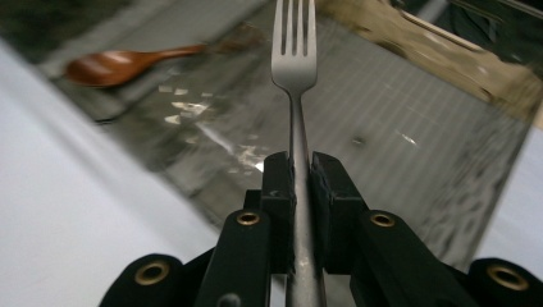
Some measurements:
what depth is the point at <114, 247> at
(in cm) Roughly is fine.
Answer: roughly 20 centimeters
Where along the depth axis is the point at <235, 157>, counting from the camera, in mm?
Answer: roughly 228 millimeters
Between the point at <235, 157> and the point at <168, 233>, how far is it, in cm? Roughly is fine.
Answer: roughly 8 centimeters
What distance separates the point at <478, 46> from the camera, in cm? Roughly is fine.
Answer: roughly 24 centimeters
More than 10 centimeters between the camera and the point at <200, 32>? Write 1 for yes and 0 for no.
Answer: 1
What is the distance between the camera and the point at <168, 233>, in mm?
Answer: roughly 201 millimeters
